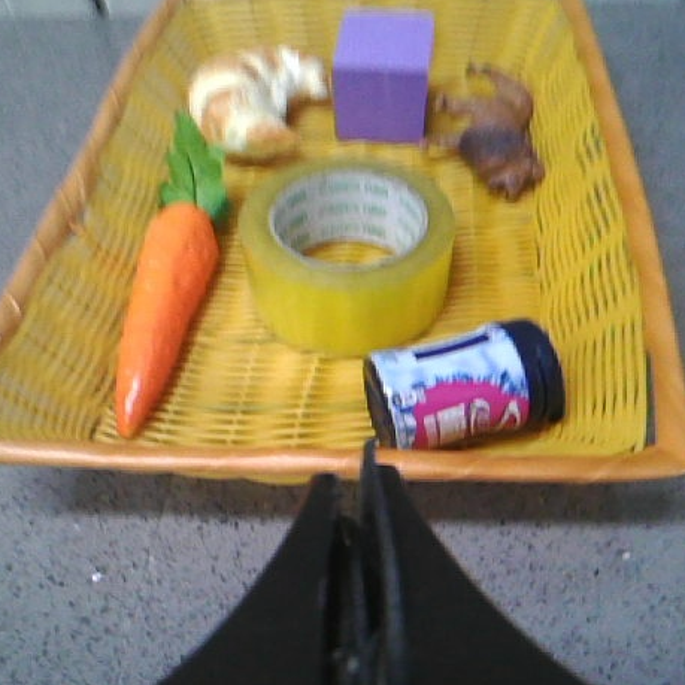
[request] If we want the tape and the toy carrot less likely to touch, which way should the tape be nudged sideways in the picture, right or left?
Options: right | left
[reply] right
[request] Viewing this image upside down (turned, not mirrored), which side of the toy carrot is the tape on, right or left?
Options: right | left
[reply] left
